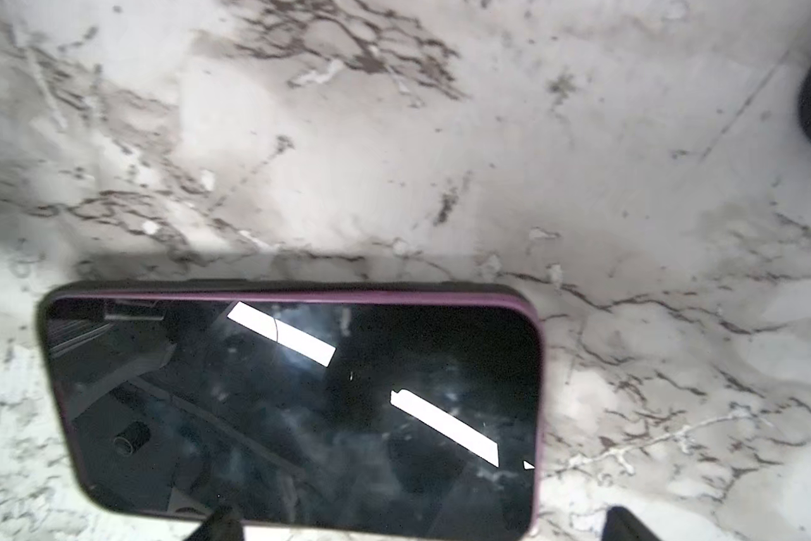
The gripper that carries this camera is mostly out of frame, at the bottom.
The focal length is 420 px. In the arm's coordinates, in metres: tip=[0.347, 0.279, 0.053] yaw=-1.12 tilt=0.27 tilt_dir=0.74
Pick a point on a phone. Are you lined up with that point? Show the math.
Phone: pixel (343, 407)
Spot straight below the gripper: (429, 449)
Gap right in the picture: about -0.026 m
Gap up in the picture: about 0.011 m
Picture right, in the arm's axes = (cos(yaw), sin(yaw)) = (cos(-1.12), sin(-1.12)) = (0.436, -0.900)
Picture up, in the arm's axes = (-sin(yaw), cos(yaw)) = (0.900, 0.436)
Move = gap right * picture right + gap up * picture up = -0.026 * (0.436, -0.900) + 0.011 * (0.900, 0.436) = (-0.001, 0.028) m
Goal = tip + move = (0.347, 0.279) + (-0.001, 0.028) = (0.346, 0.307) m
Distance to move = sqrt((-0.001)^2 + 0.028^2) = 0.028 m
Lined up (within 0.02 m)? 0.028 >= 0.02, so no
